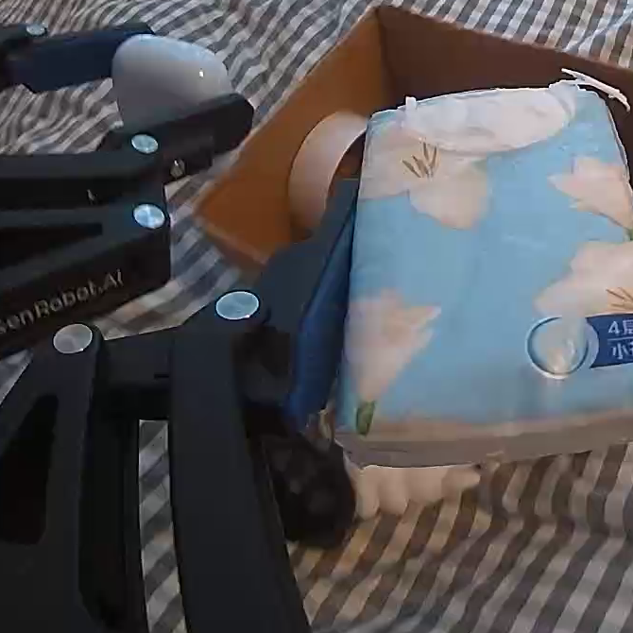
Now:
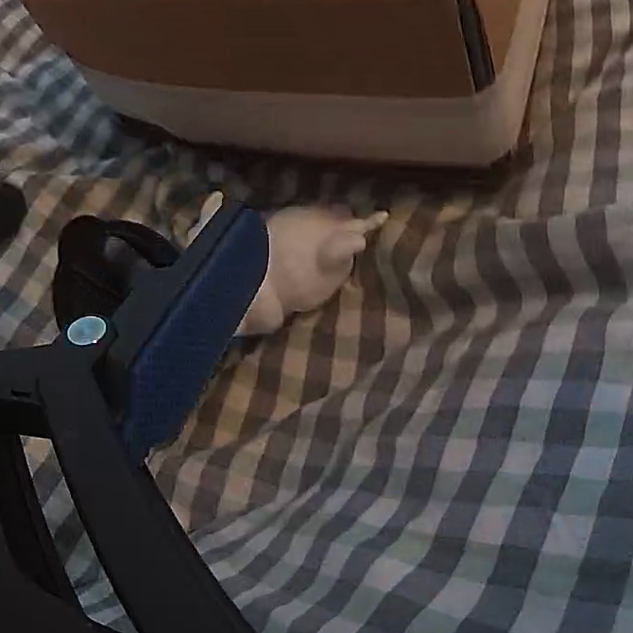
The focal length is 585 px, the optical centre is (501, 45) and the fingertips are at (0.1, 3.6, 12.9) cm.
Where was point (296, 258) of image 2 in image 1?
[427, 479]
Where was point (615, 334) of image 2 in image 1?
[629, 579]
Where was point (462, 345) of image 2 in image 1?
[530, 554]
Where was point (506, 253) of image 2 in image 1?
[574, 509]
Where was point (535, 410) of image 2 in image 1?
[572, 611]
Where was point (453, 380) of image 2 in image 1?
[522, 579]
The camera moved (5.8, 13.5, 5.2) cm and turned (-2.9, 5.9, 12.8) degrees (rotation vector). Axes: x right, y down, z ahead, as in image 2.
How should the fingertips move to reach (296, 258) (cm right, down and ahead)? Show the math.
Match in image 1: (427, 479)
Lens distortion: too large to triangulate
Depth ≈ 18.5 cm
Right of the camera ≈ -7.1 cm
Down from the camera ≈ 7.4 cm
From the fingertips = (right, down, depth) - fingertips = (-7.1, 7.4, 18.5) - (0.1, 3.6, 12.9) = (-7.2, 3.8, 5.6) cm
Between the fingers? no
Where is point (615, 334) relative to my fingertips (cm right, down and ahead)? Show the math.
Match in image 1: (629, 579)
Lens distortion: too large to triangulate
Depth ≈ 14.1 cm
Right of the camera ≈ 3.1 cm
Down from the camera ≈ 7.8 cm
From the fingertips = (right, down, depth) - fingertips = (3.1, 7.8, 14.1) - (0.1, 3.6, 12.9) = (3.0, 4.2, 1.2) cm
Between the fingers? no
